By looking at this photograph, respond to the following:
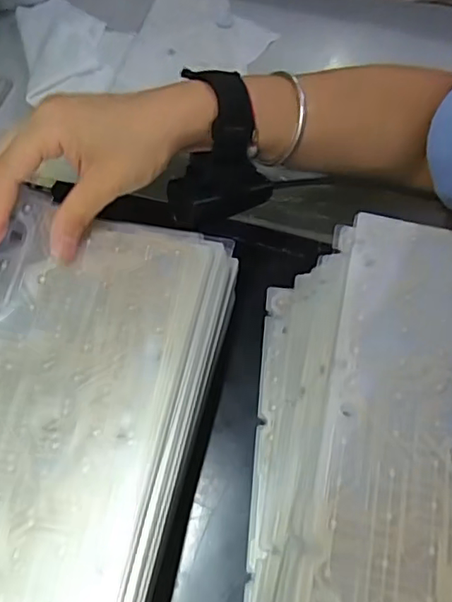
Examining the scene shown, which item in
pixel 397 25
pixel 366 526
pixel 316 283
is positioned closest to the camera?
pixel 366 526

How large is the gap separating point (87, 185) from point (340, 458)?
0.679ft

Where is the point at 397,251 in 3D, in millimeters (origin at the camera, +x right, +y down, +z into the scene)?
(96, -28, 309)

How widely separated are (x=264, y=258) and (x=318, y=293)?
2.71 inches

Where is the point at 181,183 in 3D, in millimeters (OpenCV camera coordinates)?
(-30, -78, 368)

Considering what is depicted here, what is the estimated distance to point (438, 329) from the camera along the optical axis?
0.288 meters

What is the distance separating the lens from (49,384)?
0.985 feet

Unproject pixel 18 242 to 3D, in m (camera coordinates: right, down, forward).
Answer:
(-0.125, -0.035, 0.329)

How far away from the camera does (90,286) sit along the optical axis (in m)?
0.335

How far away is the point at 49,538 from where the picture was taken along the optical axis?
0.855 feet

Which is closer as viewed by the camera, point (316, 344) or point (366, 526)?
point (366, 526)

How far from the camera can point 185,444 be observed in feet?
0.979

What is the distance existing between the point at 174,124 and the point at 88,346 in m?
0.141

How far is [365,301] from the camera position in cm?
29.3

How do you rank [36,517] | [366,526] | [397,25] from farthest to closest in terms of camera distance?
[397,25], [36,517], [366,526]

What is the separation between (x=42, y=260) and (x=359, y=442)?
0.700ft

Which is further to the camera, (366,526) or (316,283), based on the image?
(316,283)

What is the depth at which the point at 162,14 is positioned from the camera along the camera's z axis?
0.566m

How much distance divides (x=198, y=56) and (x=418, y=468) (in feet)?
1.435

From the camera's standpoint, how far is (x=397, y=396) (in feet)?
0.877

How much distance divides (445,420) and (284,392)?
0.350 ft

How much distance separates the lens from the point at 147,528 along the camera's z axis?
0.899ft
